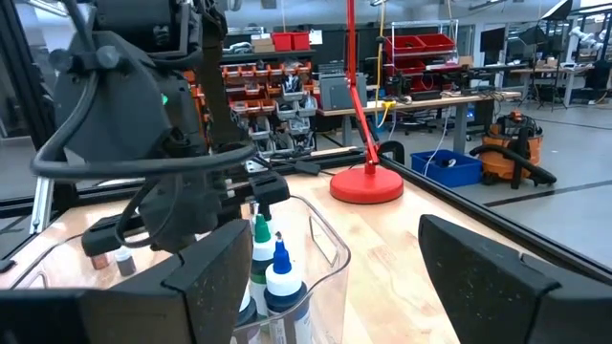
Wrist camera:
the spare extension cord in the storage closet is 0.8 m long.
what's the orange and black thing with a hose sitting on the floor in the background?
it looks like a shop vacuum.
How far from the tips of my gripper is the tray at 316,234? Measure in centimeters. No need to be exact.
Approximately 37 centimetres.
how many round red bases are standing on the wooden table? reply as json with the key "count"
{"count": 1}
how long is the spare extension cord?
0.8 m
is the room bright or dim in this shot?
the room is brightly lit.
